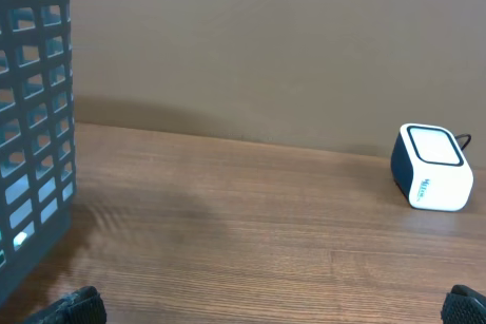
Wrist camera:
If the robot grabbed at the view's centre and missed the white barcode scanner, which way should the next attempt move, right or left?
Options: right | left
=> right
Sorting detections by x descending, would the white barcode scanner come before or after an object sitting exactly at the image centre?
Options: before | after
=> before
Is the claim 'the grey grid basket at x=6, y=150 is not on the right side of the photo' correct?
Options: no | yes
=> yes
